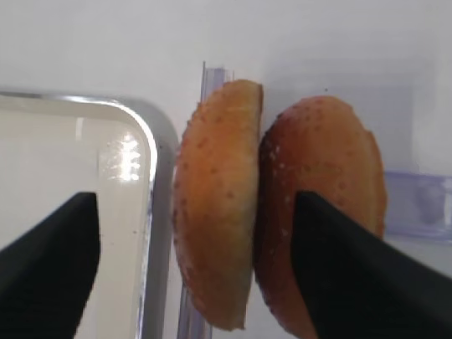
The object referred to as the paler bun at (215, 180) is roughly 8 cm long.
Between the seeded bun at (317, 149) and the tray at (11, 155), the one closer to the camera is the seeded bun.
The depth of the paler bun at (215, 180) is 12 cm.
